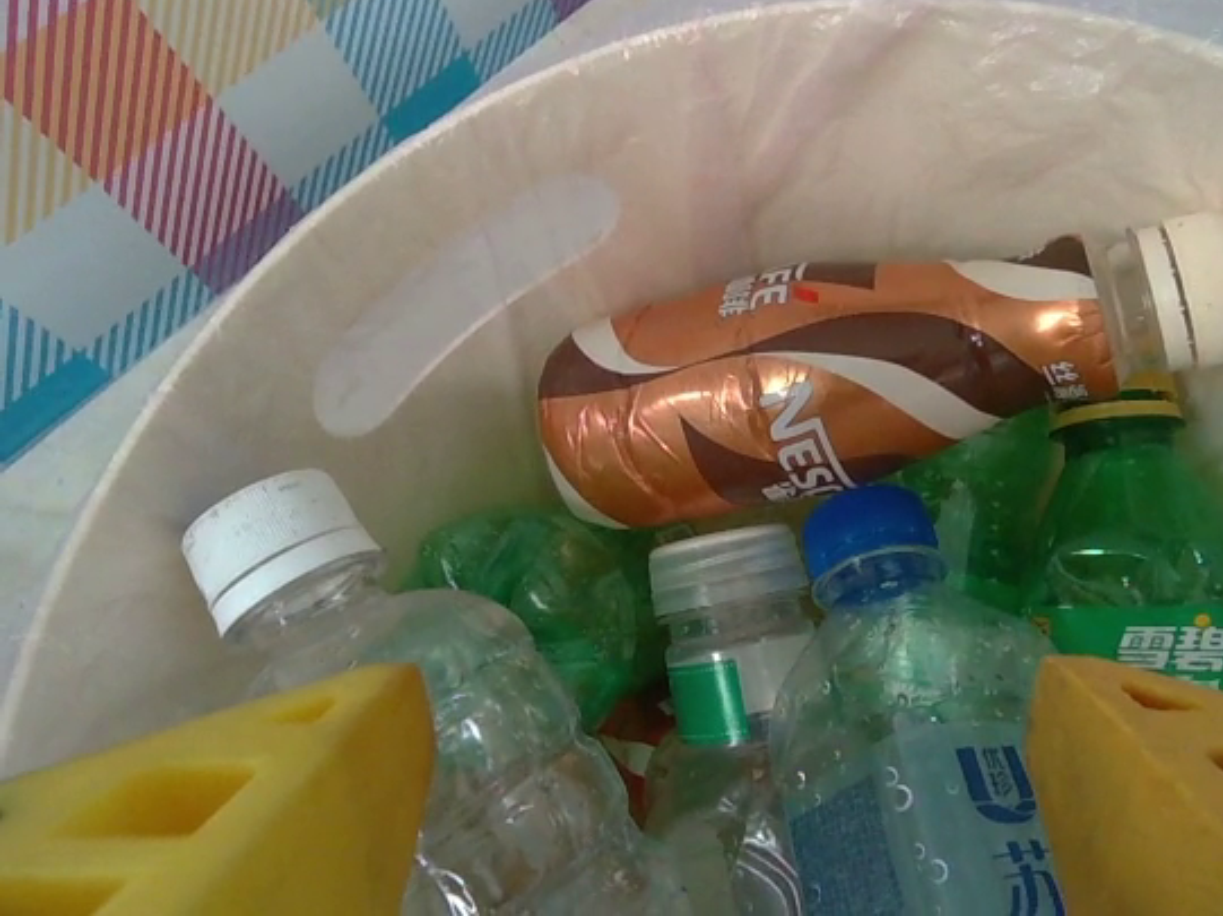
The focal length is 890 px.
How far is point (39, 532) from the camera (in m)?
0.509
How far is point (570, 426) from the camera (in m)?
0.219
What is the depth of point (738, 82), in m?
0.200
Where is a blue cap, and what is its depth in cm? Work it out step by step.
Location: (866, 519)
Edge pixels: (802, 543), (926, 508)
Size in the image = √((926 − 802)² + (543 − 508)²) = 129 px
Physical size ≈ 3.2 cm
Depth = focal length × physical size ÷ size in the image = 890 × 3.2 ÷ 129 = 22.1 cm
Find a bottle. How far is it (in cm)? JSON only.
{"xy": [896, 740], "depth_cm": 16.6}
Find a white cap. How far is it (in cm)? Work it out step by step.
Location: (288, 525)
Edge pixels: (247, 489), (293, 580)
Size in the image = √((293 − 247)² + (580 − 489)²) = 102 px
Physical size ≈ 2.0 cm
Depth = focal length × physical size ÷ size in the image = 890 × 2.0 ÷ 102 = 17.5 cm
